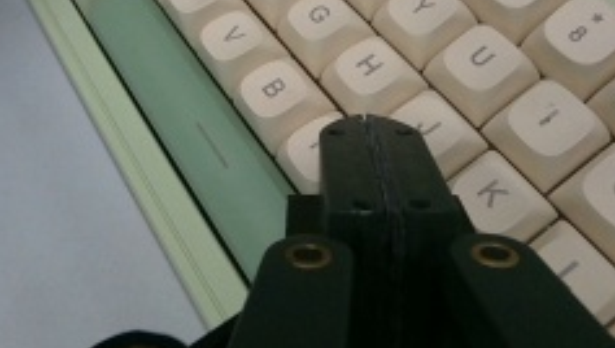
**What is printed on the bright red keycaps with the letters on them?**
The lettered keycaps are cream, not red.

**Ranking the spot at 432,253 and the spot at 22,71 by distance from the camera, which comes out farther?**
Of the spot at 432,253 and the spot at 22,71, the one with the larger depth is the spot at 22,71.

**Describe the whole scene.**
A closed black gripper is held over a keyboard with cream lettered keys and a long green bar along one side. The keyboard has a pale green edge and sits on a plain, light greyish surface.

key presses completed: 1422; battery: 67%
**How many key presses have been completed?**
1422 key presses

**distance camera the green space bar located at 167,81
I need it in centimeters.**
The distance from the camera to the green space bar located at 167,81 is 13.1cm.

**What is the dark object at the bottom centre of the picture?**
It is a black gripper with its jaws closed together.

